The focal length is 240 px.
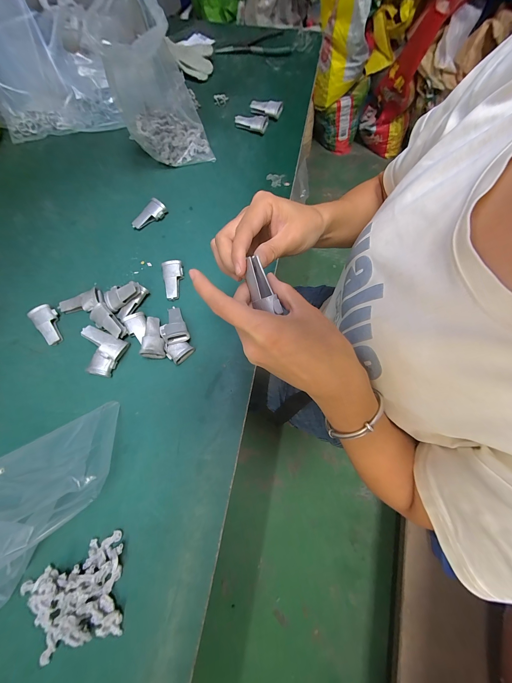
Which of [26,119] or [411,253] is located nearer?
[411,253]

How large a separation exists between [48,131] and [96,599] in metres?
0.81

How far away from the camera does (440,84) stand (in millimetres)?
1137

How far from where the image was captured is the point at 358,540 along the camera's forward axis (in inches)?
36.24

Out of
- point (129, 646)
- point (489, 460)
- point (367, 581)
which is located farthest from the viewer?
point (367, 581)

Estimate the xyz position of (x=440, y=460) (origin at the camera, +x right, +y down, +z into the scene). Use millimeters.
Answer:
(155, 100, 204)

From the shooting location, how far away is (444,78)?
110.8 centimetres

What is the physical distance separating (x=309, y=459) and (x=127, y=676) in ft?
2.74

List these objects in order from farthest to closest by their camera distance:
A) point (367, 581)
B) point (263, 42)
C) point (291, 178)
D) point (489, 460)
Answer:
1. point (367, 581)
2. point (263, 42)
3. point (291, 178)
4. point (489, 460)

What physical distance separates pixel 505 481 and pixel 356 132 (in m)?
1.83

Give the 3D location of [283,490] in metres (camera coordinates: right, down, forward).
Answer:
(0.109, 0.595, 0.964)

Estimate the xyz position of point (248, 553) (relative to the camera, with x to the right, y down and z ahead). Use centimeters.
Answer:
(-2.7, 77.2, 88.3)

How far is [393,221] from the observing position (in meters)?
0.22

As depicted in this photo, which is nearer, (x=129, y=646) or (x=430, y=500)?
(x=430, y=500)

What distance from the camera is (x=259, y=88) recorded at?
52.2cm

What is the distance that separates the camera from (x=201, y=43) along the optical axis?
1.836 ft

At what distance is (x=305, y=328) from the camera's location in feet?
0.55

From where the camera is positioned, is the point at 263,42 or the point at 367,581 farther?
the point at 367,581

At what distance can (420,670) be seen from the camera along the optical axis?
641 mm

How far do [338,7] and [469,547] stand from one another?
172.9cm

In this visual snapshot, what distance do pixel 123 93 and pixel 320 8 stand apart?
122.4cm

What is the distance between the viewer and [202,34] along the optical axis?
589 millimetres

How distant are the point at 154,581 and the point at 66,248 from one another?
52.8cm
